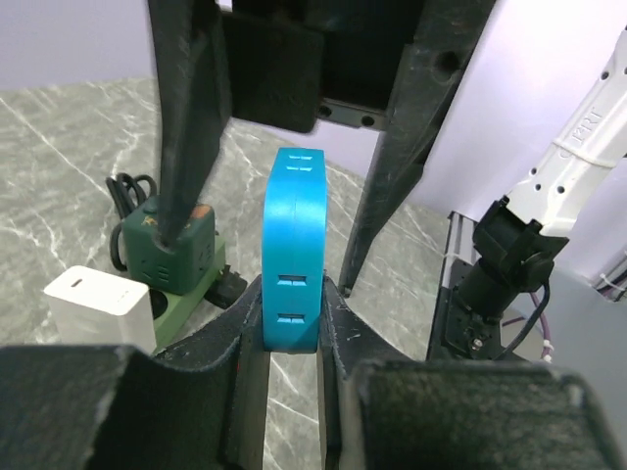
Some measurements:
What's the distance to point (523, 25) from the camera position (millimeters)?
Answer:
~582 millimeters.
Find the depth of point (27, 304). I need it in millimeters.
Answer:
~311 millimeters.
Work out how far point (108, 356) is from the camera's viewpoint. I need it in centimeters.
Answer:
~3.4 centimeters.
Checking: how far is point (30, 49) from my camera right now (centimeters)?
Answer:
~58.7 centimeters.
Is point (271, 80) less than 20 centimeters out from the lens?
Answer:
Yes.
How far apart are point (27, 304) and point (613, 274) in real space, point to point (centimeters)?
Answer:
~84.6 centimeters.
